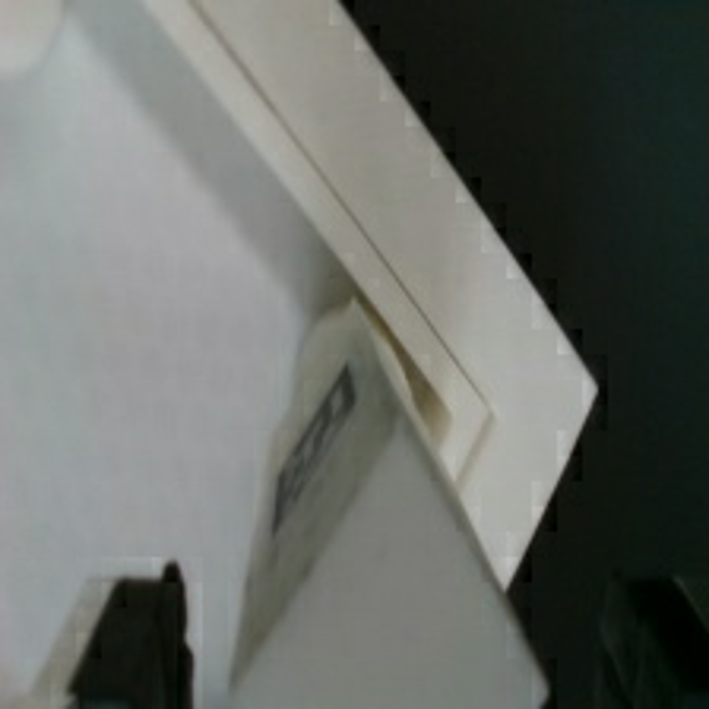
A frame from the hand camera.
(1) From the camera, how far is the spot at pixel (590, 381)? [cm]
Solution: Around 13.4 centimeters.
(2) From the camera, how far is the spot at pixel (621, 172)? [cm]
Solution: Around 15.6 centimeters.
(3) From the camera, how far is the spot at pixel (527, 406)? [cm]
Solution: Around 13.3 centimeters.
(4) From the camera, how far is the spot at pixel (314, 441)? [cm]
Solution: Around 9.7 centimeters.
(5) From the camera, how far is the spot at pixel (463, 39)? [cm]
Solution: Around 14.8 centimeters.
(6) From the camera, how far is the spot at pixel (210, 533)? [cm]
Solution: Around 15.2 centimeters.
